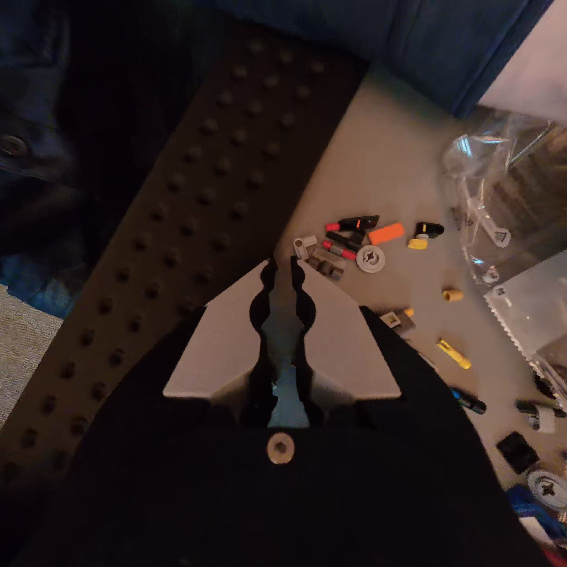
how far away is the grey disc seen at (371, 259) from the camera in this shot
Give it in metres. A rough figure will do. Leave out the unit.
0.16
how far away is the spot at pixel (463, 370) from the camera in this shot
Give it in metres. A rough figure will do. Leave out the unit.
0.15
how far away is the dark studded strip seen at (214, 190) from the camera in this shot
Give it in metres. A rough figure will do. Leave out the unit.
0.15
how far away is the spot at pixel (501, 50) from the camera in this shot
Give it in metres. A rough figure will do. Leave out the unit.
0.11
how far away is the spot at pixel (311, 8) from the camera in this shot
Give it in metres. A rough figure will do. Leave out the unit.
0.13
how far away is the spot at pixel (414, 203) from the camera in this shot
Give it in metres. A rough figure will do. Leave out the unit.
0.17
